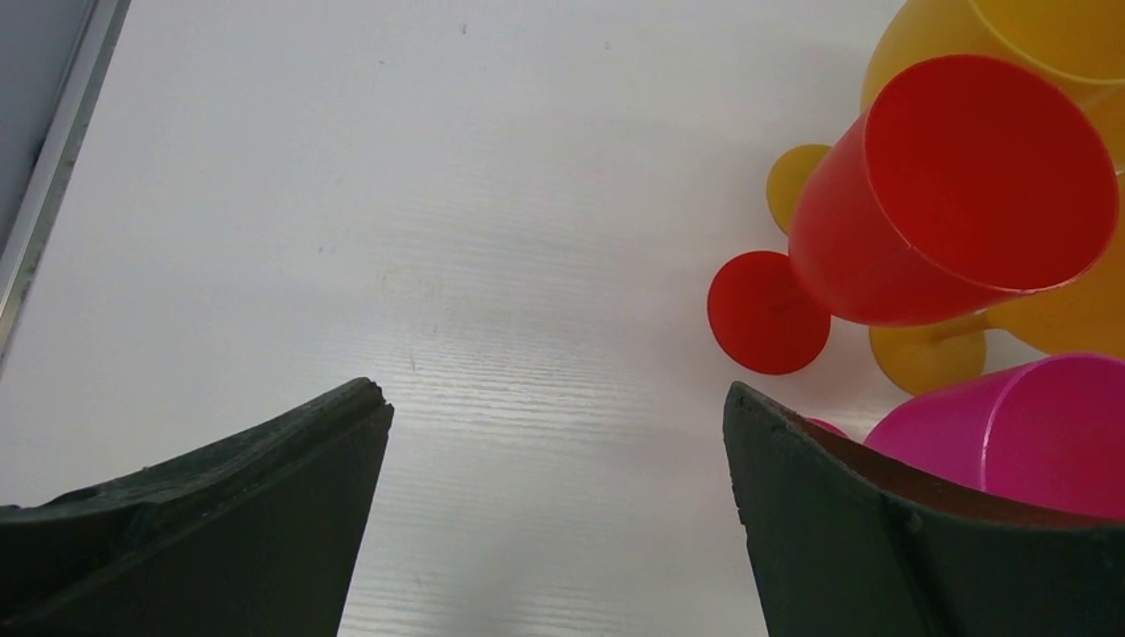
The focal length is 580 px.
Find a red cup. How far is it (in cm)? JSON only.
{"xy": [954, 218], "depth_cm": 21.7}
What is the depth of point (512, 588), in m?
0.28
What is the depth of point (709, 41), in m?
0.38
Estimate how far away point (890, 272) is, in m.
0.18
